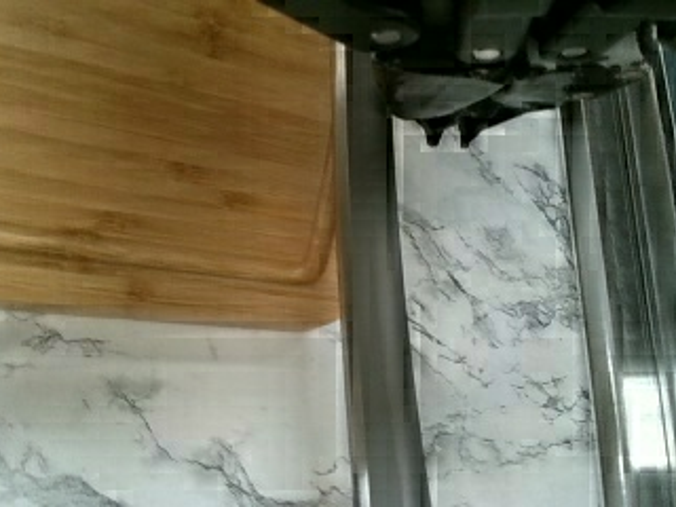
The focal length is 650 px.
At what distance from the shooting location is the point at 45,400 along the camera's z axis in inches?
8.43

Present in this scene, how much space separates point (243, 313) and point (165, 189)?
0.167ft

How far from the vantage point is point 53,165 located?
0.693 ft

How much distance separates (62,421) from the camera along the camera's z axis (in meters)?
0.215

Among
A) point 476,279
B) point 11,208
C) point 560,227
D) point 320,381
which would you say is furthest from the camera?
point 560,227

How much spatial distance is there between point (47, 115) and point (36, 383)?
8.8 cm

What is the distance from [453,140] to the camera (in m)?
0.314

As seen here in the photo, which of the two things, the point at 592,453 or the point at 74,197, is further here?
the point at 592,453

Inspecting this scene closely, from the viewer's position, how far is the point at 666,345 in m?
0.286

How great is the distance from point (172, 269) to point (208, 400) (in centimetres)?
5.1

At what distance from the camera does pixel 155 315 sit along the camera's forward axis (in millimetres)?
233

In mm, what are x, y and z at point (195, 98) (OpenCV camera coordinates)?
(-52, -57, 237)

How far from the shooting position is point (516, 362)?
0.299 m

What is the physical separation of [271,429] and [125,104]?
0.128 meters

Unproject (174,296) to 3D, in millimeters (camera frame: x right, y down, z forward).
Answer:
(-55, 15, 219)

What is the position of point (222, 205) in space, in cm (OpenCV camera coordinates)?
(-4.1, -1.7, 23.3)

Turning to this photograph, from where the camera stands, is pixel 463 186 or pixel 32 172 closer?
pixel 32 172

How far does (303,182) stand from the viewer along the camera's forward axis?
24.9 cm

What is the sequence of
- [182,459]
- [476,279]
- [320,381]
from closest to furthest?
[182,459]
[320,381]
[476,279]

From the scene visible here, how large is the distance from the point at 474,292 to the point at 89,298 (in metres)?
0.168

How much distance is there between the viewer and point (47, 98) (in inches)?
8.45

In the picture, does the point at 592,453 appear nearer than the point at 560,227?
Yes

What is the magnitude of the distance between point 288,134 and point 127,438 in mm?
124
